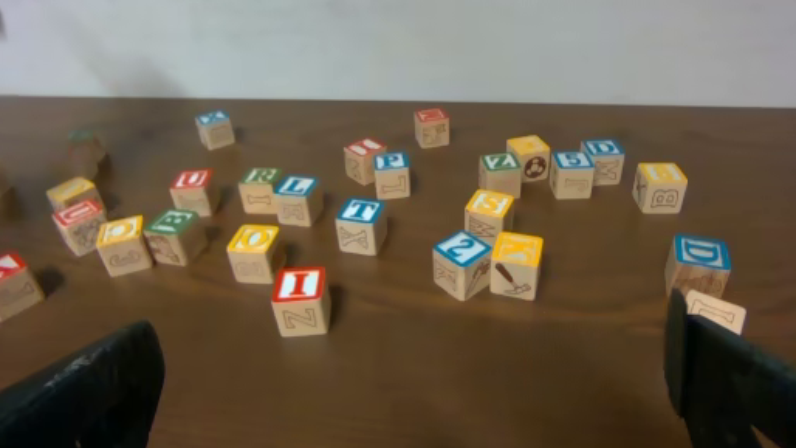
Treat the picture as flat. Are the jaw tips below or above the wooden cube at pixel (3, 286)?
The jaw tips appear below the wooden cube at pixel (3, 286) in the picture.
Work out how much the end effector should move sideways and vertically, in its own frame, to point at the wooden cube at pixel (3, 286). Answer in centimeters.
The sideways and vertical offset from the gripper's axis to the wooden cube at pixel (3, 286) is 27.0 centimeters to the left and 12.7 centimeters down.
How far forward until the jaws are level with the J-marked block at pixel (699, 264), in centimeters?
The J-marked block at pixel (699, 264): 19.0 centimeters.
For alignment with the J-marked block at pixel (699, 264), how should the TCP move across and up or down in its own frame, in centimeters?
To line the gripper up with the J-marked block at pixel (699, 264) in its own frame, it should move 17.8 centimeters to the right and 10.2 centimeters down.
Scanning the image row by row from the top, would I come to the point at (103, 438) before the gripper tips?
No.
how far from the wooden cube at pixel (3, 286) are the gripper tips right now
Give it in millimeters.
I'd put it at 358 millimeters.
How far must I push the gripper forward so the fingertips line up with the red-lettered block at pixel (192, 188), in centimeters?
Close to 30.2 centimeters.
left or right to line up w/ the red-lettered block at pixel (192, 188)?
It's left for the red-lettered block at pixel (192, 188).
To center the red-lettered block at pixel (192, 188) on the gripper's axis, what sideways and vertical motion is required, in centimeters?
It's 18.2 centimeters to the left and 10.4 centimeters down in the gripper's frame.
